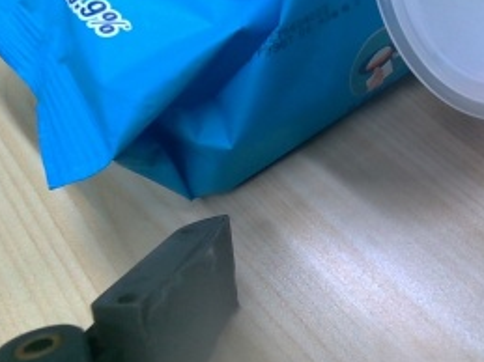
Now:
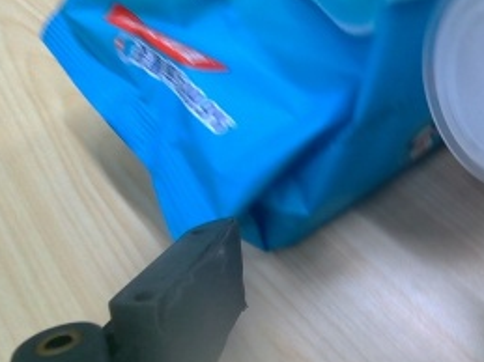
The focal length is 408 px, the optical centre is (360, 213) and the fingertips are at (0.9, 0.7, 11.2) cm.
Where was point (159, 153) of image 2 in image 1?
[44, 72]
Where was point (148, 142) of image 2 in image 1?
[32, 58]
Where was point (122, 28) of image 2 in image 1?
out of view
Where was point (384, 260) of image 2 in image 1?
[334, 209]
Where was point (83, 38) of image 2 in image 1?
out of view
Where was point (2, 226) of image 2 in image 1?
out of view
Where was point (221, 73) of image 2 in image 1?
out of view
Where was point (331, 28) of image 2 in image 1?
out of view
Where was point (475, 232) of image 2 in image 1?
[445, 179]
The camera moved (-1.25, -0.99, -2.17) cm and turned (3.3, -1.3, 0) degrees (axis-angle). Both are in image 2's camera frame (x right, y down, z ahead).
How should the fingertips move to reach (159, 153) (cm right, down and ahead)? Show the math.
Match in image 1: (44, 72)
Lens distortion: small
Corrected for the turn = (44, 72) rotated by (-3.3, 1.3, 0) degrees = (64, 100)
Shift in x = 64 - 159 = -95 px
Pixels from centre = 64 - 360 = -296 px
Depth = (focal length * move right - pixels from centre * move ahead) / shift = (408 * (-1.25) - (-296) * (-2.17)) / (-95) = (-510 - 642.32) / (-95) = -1152.32 / (-95) = 12.1 cm
Right of the camera = (x - centre x) * depth / focal length = (159 - 360) * 12.1 / 408 = -6.0 cm
Down from the camera = (y - centre y) * depth / focal length = (153 - 213) * 12.1 / 408 = -1.8 cm
Offset = (right, down, depth) - fingertips = (-6.0, -1.8, 12.1) - (0.9, 0.7, 11.2) = (-6.9, -2.5, 0.9) cm
If I closed now, would that point be between the fingertips? no
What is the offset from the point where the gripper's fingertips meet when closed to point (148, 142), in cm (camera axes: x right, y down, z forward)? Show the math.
Match in image 1: (32, 58)
Lens distortion: small
Corrected for the turn = (32, 58) rotated by (-3.3, 1.3, 0) degrees = (53, 87)
Shift in x = 53 - 148 = -95 px
Pixels from centre = 53 - 360 = -307 px
Depth = (focal length * move right - pixels from centre * move ahead) / shift = (408 * (-1.25) - (-307) * (-2.17)) / (-95) = (-510 - 666.19) / (-95) = -1176.19 / (-95) = 12.4 cm
Right of the camera = (x - centre x) * depth / focal length = (148 - 360) * 12.4 / 408 = -6.4 cm
Down from the camera = (y - centre y) * depth / focal length = (142 - 213) * 12.4 / 408 = -2.2 cm
Offset = (right, down, depth) - fingertips = (-6.4, -2.2, 12.4) - (0.9, 0.7, 11.2) = (-7.3, -2.9, 1.2) cm
If I closed now, would that point be between the fingertips? no
